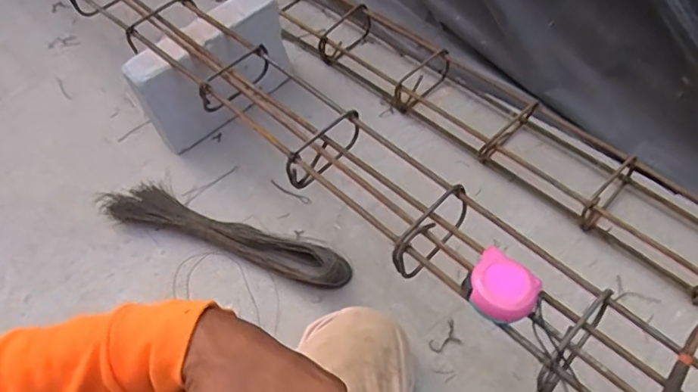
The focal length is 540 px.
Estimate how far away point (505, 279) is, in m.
0.617
